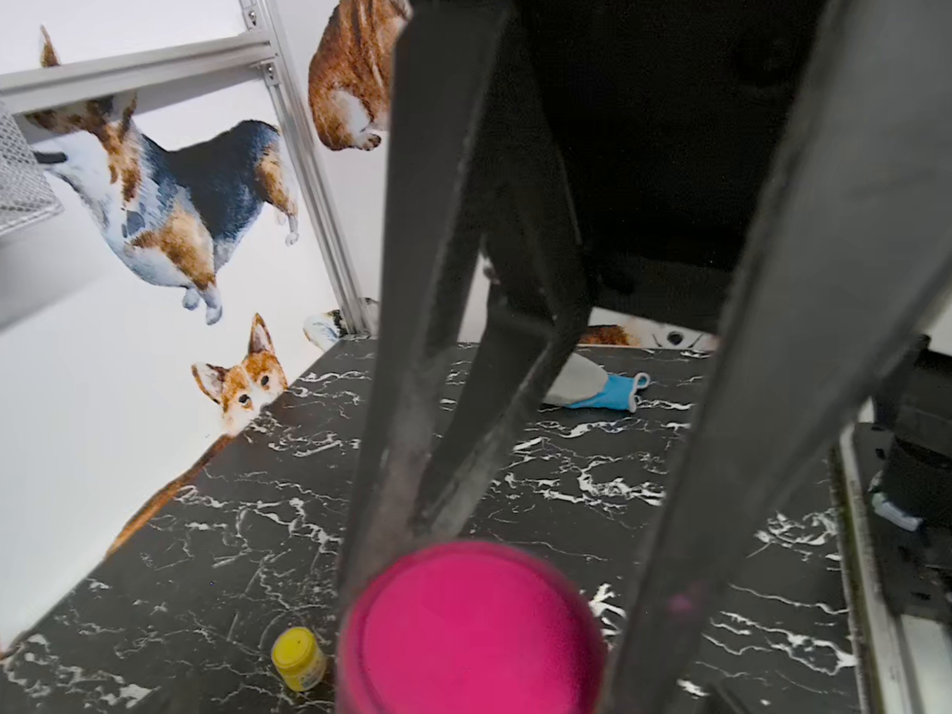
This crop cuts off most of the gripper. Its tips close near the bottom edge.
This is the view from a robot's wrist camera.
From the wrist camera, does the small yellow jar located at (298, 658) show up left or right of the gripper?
left
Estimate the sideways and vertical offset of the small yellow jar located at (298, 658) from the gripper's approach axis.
left by 11.9 cm, then down by 24.5 cm
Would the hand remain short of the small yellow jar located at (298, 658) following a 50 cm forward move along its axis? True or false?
false
